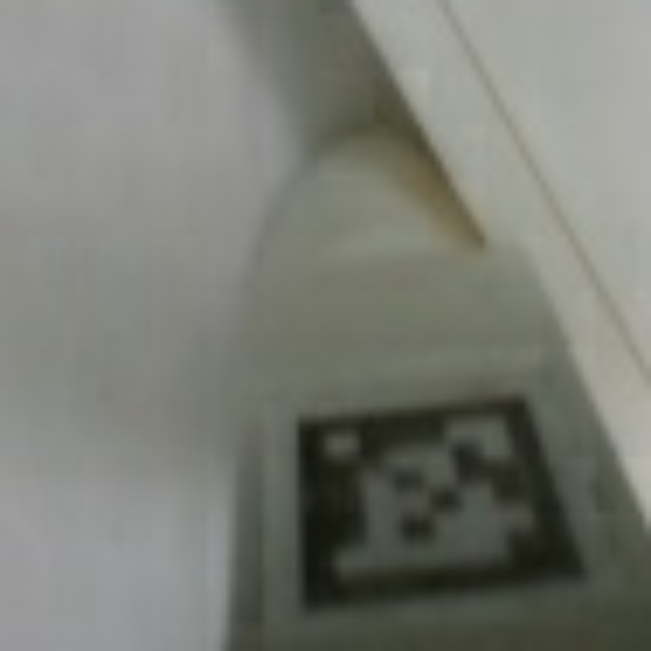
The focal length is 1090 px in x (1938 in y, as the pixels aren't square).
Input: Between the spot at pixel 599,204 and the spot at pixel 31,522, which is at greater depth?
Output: the spot at pixel 31,522
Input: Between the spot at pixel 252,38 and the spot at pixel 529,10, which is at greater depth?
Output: the spot at pixel 252,38
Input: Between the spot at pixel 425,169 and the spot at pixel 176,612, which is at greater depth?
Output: the spot at pixel 176,612
